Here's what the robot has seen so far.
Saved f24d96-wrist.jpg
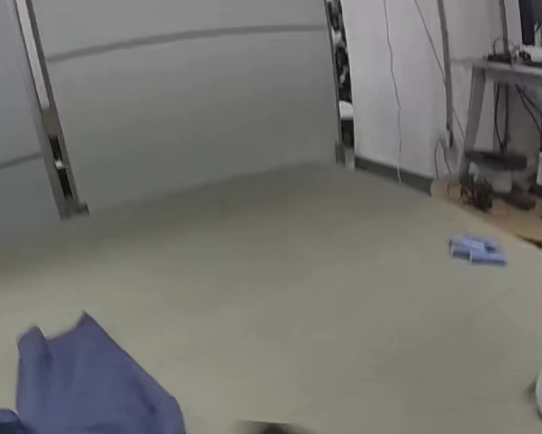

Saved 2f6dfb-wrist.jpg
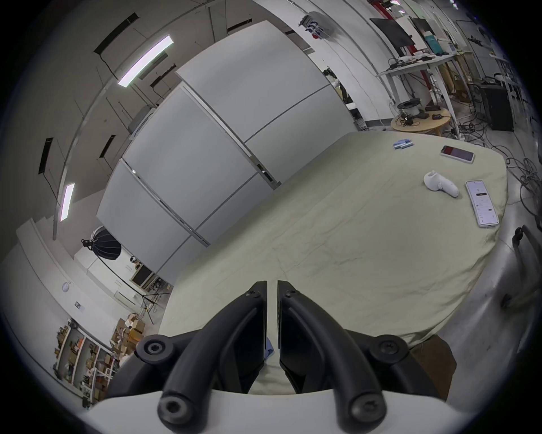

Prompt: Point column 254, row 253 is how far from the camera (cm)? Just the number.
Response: 76.0

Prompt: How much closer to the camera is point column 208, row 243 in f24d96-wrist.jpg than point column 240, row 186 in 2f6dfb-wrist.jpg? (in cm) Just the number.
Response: 84.9

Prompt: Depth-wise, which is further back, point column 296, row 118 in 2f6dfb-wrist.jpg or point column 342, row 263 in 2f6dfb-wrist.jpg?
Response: point column 296, row 118 in 2f6dfb-wrist.jpg

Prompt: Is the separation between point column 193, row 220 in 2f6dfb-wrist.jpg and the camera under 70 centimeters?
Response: Nope.

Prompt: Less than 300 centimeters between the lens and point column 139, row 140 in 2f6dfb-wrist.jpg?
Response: Yep.

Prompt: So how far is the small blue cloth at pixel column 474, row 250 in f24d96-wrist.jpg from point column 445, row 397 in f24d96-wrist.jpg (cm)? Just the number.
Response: 35.7

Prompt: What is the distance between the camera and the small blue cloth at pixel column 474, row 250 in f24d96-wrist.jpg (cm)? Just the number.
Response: 66.4

